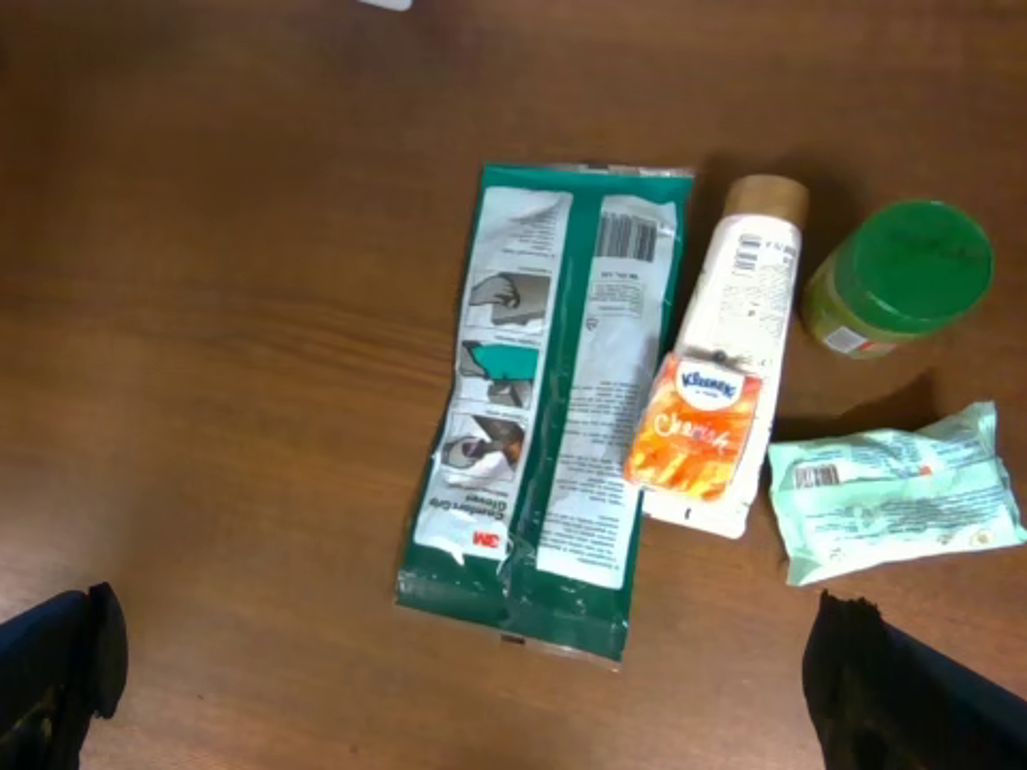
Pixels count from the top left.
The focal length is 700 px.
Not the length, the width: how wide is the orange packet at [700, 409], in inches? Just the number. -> 2.1
